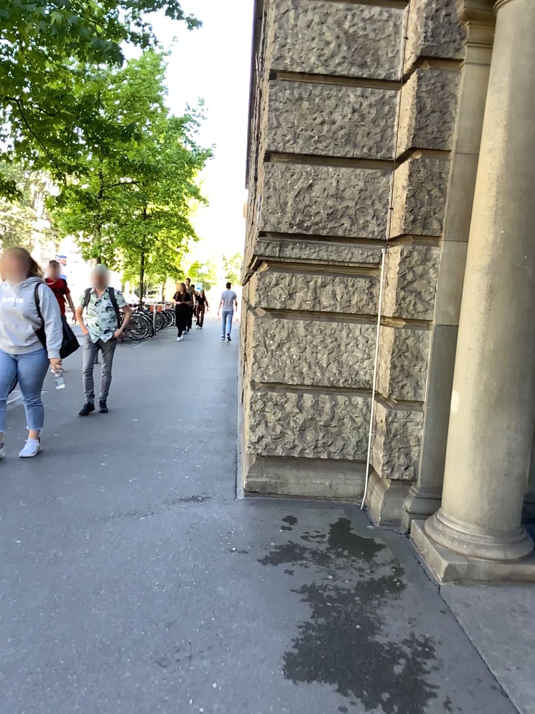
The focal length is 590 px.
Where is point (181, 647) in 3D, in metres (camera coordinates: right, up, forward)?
(-0.35, -1.16, 2.36)

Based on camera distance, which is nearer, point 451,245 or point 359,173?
point 451,245

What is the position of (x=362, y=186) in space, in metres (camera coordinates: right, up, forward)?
(0.62, 1.11, 3.93)

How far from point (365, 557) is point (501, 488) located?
32.5 inches

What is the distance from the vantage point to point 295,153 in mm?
3885

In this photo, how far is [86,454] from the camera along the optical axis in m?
4.77

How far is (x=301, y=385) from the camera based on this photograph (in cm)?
407

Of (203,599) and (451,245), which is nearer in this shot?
(203,599)

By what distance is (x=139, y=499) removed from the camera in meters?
3.89

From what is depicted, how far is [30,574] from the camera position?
9.32 feet

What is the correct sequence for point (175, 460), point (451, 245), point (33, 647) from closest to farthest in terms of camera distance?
point (33, 647) → point (451, 245) → point (175, 460)

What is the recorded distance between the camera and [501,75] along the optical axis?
3.03 metres

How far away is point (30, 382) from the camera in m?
4.65

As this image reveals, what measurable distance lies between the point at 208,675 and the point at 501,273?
2.23 meters

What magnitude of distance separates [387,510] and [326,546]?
0.66 meters

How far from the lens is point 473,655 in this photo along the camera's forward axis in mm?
2426

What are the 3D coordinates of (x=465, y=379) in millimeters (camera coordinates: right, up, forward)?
(1050, -130, 3170)

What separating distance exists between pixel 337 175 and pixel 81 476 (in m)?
2.74

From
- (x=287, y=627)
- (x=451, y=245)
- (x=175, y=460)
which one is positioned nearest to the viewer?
(x=287, y=627)

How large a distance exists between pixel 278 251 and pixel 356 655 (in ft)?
8.07

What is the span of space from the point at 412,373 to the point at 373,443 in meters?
0.58

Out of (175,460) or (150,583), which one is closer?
(150,583)

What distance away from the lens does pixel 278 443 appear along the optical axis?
162 inches
